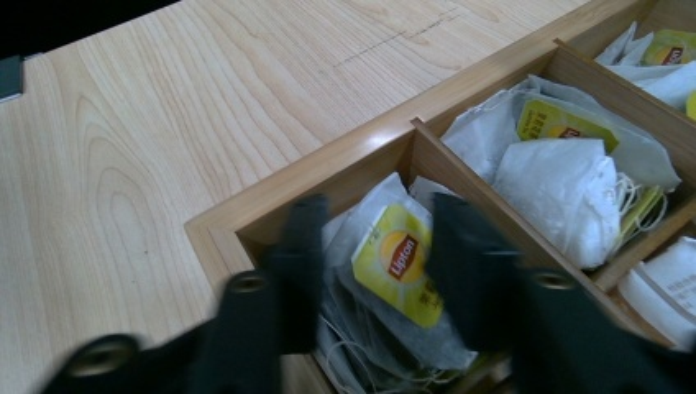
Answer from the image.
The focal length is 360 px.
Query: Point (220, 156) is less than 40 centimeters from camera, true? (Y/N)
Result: Y
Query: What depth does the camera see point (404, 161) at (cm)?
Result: 12.5 centimeters
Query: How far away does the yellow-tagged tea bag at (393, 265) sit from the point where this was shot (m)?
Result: 0.092 meters
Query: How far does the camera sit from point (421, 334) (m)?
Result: 0.093 meters
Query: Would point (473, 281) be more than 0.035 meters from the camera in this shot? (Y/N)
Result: Y
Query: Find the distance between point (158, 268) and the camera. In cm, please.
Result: 17.7 centimeters
